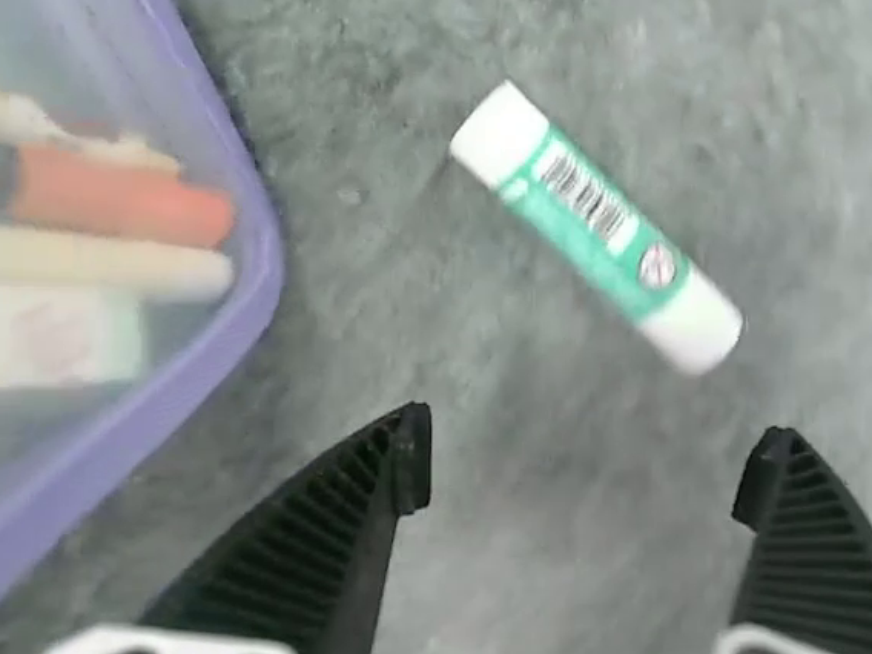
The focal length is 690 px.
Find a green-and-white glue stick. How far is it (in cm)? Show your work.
Location: (596, 226)
Endpoints: (474, 110), (724, 358)
Span in the image = √((724 − 474)² + (358 − 110)²) = 352 px
Actual span ≈ 8.4 cm
Depth = focal length × actual span / span in the image = 690 × 8.4 / 352 = 16.5 cm
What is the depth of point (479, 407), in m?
0.176
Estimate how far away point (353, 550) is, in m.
0.093
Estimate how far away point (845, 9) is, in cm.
17.9
